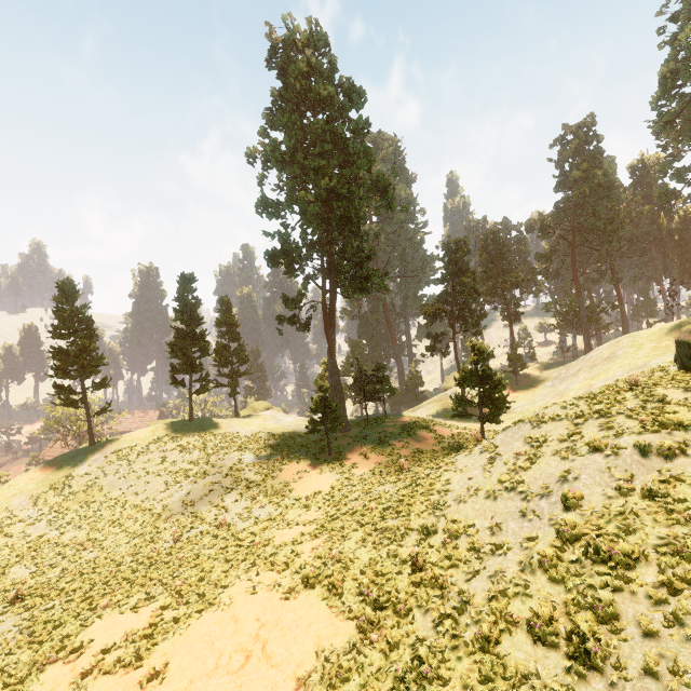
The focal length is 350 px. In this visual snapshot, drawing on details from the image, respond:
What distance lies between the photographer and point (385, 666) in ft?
28.0

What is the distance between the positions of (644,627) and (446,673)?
4.09 meters

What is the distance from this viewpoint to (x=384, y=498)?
1677 centimetres

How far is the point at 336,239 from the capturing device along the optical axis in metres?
34.1

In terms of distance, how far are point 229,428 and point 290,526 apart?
2230 cm

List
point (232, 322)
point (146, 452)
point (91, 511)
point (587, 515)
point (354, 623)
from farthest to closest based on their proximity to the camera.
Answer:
point (232, 322)
point (146, 452)
point (91, 511)
point (354, 623)
point (587, 515)

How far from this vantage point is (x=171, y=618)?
1218 cm

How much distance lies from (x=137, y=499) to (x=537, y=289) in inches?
2728

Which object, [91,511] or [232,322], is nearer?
[91,511]

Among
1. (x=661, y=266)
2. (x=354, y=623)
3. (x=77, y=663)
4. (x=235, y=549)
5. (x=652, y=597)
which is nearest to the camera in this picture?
(x=652, y=597)

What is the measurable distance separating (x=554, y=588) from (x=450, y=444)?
72.0 feet

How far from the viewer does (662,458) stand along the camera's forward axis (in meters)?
9.95

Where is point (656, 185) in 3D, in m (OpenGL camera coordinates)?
(58.09, 29.90, -64.44)

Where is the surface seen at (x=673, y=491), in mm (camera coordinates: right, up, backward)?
(8454, -3775, -8914)

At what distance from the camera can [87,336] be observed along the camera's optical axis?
112 feet

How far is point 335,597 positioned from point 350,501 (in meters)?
7.55

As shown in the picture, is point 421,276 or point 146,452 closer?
point 146,452

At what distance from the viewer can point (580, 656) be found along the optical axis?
21.8 feet

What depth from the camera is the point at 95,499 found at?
2773 cm

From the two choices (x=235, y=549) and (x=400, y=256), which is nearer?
(x=235, y=549)

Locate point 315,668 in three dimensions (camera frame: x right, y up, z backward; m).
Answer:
(-0.79, -8.61, -9.20)

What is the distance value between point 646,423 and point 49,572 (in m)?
29.9

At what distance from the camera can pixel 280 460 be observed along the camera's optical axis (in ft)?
94.8
